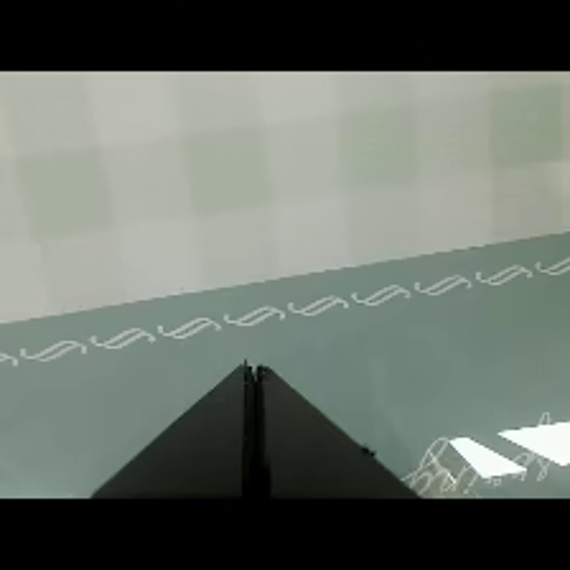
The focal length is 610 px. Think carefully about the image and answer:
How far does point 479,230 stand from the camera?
0.331 m

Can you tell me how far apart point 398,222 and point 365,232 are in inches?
0.73

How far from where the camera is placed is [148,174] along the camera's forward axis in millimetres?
303

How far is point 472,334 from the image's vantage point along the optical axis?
34.5cm

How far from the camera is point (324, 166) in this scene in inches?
12.32

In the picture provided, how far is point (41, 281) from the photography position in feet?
1.014

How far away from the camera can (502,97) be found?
31.5cm

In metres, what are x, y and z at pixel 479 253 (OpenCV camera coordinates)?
(0.117, -0.023, 0.334)

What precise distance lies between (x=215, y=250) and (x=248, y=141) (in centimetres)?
5.8

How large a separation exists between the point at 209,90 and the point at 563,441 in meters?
0.289

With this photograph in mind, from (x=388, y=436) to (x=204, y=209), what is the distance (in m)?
0.167

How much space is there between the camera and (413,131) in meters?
0.314

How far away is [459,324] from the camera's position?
0.343 meters

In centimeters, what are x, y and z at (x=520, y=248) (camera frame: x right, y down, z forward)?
(14.0, -2.6, 33.7)

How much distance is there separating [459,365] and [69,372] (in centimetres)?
21.5

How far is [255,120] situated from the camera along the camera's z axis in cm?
30.3

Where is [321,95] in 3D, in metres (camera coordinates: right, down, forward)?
(0.028, -0.099, 0.304)

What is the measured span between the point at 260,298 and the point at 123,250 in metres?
0.075
